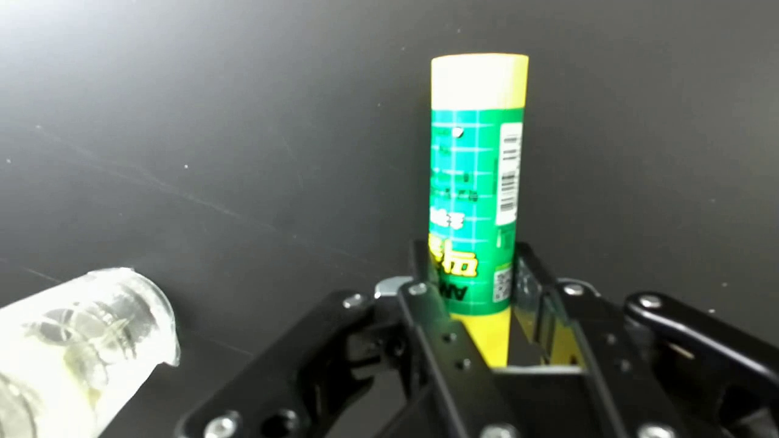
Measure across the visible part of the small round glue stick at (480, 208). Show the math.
True size: about 3.0 cm
Edge pixels: (429, 206), (517, 211)
Size in pixels = sqrt((517 - 429)^2 + (211 - 206)^2) = 88 px
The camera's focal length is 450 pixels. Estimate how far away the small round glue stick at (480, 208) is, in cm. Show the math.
Distance from the camera = focal length * true size / size in pixels = 450 * 3.0 / 88 = 15.3 cm
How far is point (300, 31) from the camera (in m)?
0.173
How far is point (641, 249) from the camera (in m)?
0.194
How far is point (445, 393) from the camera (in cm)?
7.9
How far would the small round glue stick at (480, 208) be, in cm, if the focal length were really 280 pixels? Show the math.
Distance from the camera = focal length * true size / size in pixels = 280 * 3.0 / 88 = 9.5 cm
